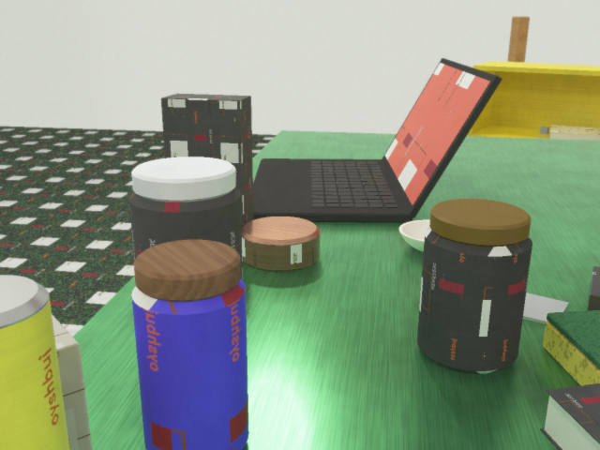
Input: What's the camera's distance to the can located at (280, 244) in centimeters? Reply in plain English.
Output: 62.6 centimeters, roughly.
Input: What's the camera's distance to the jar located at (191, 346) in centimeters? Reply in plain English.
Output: 32.8 centimeters, roughly.
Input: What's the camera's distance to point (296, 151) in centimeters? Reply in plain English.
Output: 120.1 centimeters, roughly.
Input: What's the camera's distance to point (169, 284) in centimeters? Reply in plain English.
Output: 32.0 centimeters, roughly.
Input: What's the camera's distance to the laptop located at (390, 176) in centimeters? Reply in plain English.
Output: 96.9 centimeters, roughly.
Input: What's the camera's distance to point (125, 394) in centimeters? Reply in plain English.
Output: 43.4 centimeters, roughly.
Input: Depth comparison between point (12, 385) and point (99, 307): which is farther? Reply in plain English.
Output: My answer is point (99, 307).
